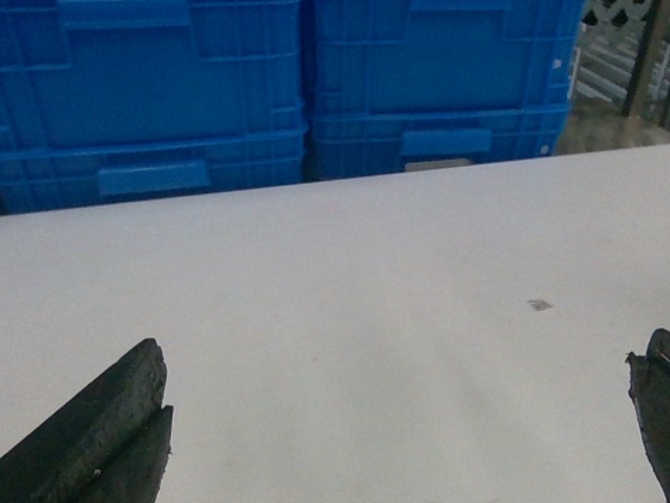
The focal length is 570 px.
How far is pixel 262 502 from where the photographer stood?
0.287m

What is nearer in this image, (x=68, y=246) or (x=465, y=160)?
(x=68, y=246)

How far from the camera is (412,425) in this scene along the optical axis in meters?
0.326

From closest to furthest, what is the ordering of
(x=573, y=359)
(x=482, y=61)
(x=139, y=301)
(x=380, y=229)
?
(x=573, y=359)
(x=139, y=301)
(x=380, y=229)
(x=482, y=61)

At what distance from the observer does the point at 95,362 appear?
382 mm

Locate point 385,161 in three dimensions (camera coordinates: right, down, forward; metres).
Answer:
(0.057, -0.102, 0.647)

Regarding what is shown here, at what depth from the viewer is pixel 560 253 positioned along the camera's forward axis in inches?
18.73

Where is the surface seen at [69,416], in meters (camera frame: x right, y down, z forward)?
(-0.037, 0.023, 0.082)

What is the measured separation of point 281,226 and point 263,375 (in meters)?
0.184

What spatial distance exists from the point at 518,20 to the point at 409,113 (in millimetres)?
149

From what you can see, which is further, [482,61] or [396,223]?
[482,61]

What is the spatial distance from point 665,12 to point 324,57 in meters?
1.186

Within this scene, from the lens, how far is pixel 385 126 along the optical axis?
2.046 ft

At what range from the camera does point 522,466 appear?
0.301 m

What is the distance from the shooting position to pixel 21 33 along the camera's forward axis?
0.480 metres

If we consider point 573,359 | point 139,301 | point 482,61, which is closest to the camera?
point 573,359

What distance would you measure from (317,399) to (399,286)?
0.128 m

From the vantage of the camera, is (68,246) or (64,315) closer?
(64,315)

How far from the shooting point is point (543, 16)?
0.592 m

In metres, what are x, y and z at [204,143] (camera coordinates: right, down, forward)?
(-0.127, -0.106, 0.559)

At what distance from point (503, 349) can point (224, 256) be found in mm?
235

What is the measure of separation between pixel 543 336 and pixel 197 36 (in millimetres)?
383

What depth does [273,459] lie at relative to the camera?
1.012 ft
